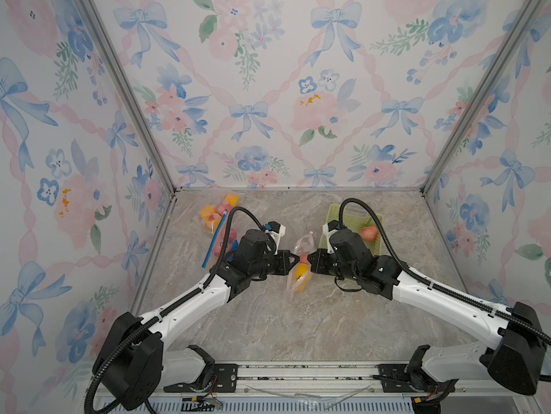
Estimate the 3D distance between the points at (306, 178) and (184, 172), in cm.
55.0
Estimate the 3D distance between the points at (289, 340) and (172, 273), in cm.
47.6
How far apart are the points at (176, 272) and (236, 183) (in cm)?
47.9
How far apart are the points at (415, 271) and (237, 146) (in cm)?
82.0
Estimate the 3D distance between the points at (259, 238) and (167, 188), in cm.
77.5
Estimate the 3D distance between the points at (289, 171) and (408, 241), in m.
0.57
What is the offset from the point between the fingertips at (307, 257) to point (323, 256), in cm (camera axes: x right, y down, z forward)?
3.3, -1.8, -9.6
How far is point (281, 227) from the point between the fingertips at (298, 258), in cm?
11.9
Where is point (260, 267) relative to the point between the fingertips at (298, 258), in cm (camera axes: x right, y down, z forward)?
-10.4, 0.3, -12.2
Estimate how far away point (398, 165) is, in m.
1.15
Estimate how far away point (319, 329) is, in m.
0.84
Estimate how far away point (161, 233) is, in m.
1.11
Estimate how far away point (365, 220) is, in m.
1.06
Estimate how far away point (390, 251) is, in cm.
54.4
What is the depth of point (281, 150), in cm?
110.7
